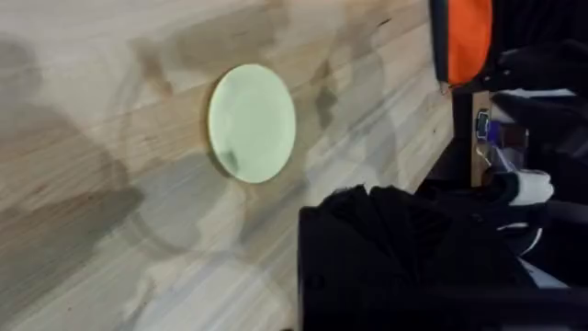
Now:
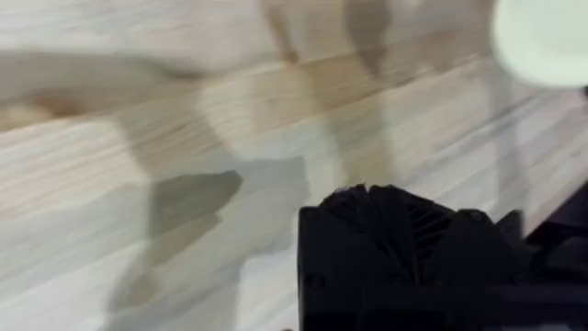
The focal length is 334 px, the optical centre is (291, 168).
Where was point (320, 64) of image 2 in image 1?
[200, 89]
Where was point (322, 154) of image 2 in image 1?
[215, 178]
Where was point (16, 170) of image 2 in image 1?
out of view
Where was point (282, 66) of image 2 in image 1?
[158, 97]
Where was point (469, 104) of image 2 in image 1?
[347, 104]
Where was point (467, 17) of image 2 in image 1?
[337, 23]
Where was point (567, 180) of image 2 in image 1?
[430, 153]
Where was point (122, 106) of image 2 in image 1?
out of view
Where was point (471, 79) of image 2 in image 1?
[347, 81]
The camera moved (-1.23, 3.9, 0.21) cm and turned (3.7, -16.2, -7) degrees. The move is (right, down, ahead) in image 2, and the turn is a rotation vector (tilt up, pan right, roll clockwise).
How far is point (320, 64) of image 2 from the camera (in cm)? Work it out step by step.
Match in image 1: (200, 89)
Lens distortion: small
Corrected for the turn = (200, 89) rotated by (-3.7, 16.2, 7) degrees = (305, 109)
Disparity in y = 109 - 64 = 45 px
Pixels from centre = 109 - 168 = -59 px
Depth = (focal length * move down - pixels from centre * move ahead) / disparity = (334 * 3.9 - (-59) * 0.21) / 45 = (1302.6 - (-12.39)) / 45 = 1314.99 / 45 = 29.2 cm
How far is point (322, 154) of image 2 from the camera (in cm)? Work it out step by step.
Match in image 1: (215, 178)
Lens distortion: small
Corrected for the turn = (215, 178) rotated by (-3.7, 16.2, 7) degrees = (308, 196)
Disparity in y = 196 - 154 = 42 px
Pixels from centre = 196 - 168 = 28 px
Depth = (focal length * move down - pixels from centre * move ahead) / disparity = (334 * 3.9 - 28 * 0.21) / 42 = (1302.6 - 5.88) / 42 = 1296.72 / 42 = 30.9 cm
